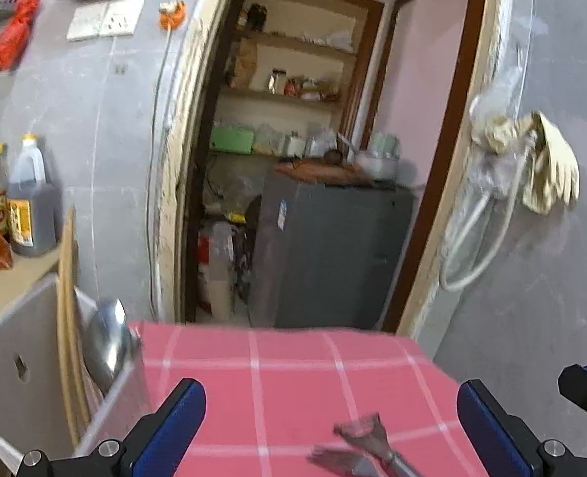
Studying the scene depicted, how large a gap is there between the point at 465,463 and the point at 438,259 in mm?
666

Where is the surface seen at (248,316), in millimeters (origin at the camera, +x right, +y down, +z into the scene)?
(-254, 426, 1716)

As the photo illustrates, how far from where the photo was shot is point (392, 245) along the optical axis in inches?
48.51

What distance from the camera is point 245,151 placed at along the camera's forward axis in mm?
1736

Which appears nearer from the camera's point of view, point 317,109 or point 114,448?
point 114,448

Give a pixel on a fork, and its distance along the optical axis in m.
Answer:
(347, 464), 0.225 m

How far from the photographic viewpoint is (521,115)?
2.195 ft

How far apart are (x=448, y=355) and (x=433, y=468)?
74.8 cm

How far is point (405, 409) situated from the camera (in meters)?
0.302

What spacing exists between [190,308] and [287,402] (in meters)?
1.416

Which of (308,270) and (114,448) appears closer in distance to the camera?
(114,448)

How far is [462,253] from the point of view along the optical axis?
31.95 inches

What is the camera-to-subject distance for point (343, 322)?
50.89 inches

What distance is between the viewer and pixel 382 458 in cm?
23.2

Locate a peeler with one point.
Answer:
(404,469)

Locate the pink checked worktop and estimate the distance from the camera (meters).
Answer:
(286, 387), 0.314 meters

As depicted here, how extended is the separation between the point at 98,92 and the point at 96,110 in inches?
1.61

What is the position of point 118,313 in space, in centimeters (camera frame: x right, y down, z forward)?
(-11.3, 4.2, 17.5)

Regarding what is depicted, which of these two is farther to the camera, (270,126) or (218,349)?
(270,126)

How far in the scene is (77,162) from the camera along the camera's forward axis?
55.5 centimetres
